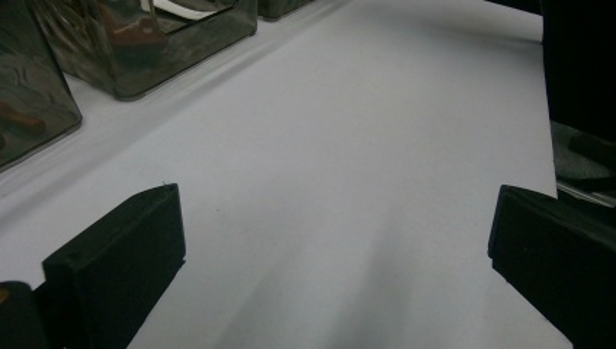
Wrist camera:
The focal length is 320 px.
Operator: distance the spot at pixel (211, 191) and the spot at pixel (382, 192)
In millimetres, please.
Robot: 93 mm.
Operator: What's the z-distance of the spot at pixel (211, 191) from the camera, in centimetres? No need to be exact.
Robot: 16 cm.
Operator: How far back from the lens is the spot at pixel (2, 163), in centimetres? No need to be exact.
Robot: 15 cm.
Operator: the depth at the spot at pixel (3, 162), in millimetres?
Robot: 152 mm.
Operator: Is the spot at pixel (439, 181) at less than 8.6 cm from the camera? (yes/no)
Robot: No.
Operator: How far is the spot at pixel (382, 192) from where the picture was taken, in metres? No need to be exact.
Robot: 0.18 m.
